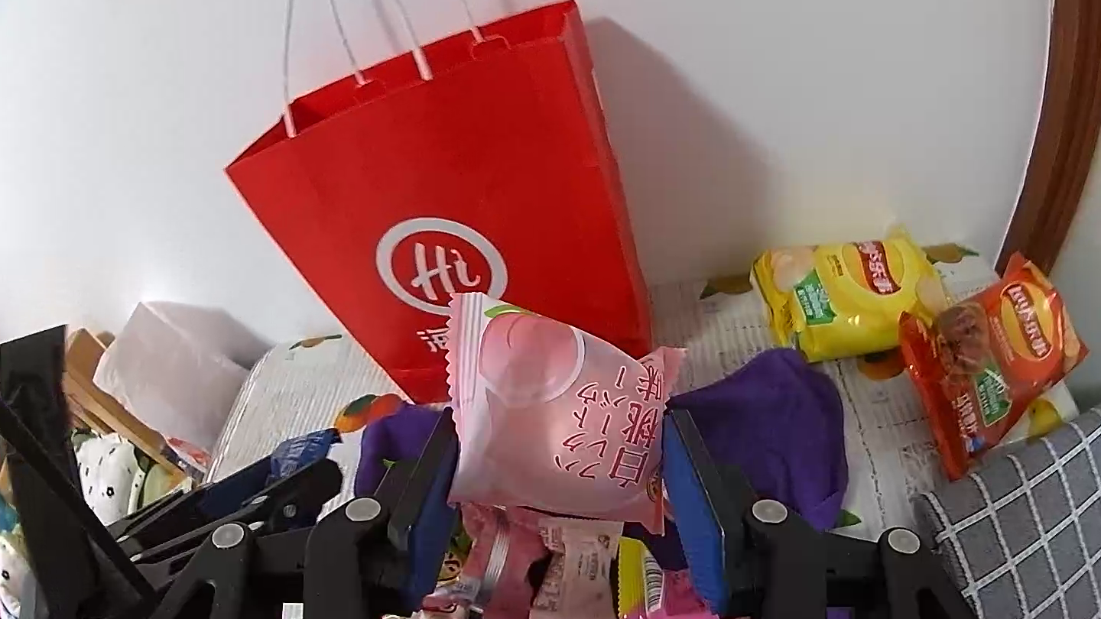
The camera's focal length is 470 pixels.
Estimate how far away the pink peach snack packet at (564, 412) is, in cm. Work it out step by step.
Actual span ≈ 5.1 cm
Opposite edges: (451, 396), (660, 427)
Apparent span = sqrt((660 - 451)^2 + (427 - 396)^2) = 211 px
Distance = focal length * actual span / apparent span = 470 * 5.1 / 211 = 11.4 cm
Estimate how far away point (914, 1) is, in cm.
23.3
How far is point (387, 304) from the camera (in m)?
0.315
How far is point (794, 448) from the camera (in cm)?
27.1
